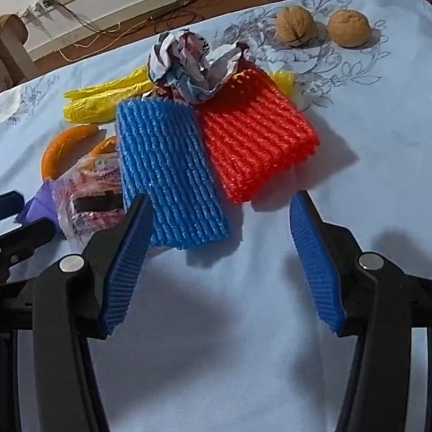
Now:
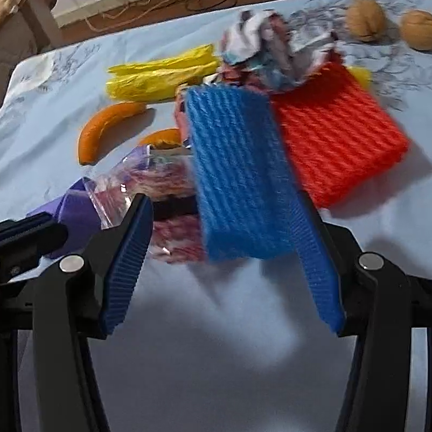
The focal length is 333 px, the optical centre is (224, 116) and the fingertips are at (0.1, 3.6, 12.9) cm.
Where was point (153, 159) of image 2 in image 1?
[94, 161]
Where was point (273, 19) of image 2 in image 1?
[186, 37]
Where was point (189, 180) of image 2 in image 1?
[121, 179]
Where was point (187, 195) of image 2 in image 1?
[119, 196]
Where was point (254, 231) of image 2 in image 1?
[173, 223]
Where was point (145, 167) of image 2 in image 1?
[88, 168]
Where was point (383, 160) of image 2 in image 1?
[293, 153]
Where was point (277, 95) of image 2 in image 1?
[198, 104]
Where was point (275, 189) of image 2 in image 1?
[193, 187]
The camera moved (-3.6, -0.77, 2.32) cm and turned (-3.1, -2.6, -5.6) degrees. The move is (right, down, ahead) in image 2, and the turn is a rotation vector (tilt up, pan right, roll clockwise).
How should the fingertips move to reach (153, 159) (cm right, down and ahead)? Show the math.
Match in image 1: (94, 161)
Lens distortion: too large to triangulate
Estimated depth: about 16.8 cm
Right of the camera = (x - centre x) * depth / focal length = (153 - 224) * 16.8 / 333 = -3.6 cm
Down from the camera = (y - centre y) * depth / focal length = (159 - 116) * 16.8 / 333 = 2.2 cm
From the fingertips = (right, down, depth) - fingertips = (-3.6, 2.2, 16.8) - (0.1, 3.6, 12.9) = (-3.7, -1.4, 3.9) cm
Between the fingers? no
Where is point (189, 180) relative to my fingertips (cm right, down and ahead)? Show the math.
Match in image 1: (121, 179)
Lens distortion: too large to triangulate
Estimated depth: about 16.2 cm
Right of the camera = (x - centre x) * depth / focal length = (189 - 224) * 16.2 / 333 = -1.7 cm
Down from the camera = (y - centre y) * depth / focal length = (180 - 116) * 16.2 / 333 = 3.1 cm
From the fingertips = (right, down, depth) - fingertips = (-1.7, 3.1, 16.2) - (0.1, 3.6, 12.9) = (-1.8, -0.5, 3.3) cm
Between the fingers? no
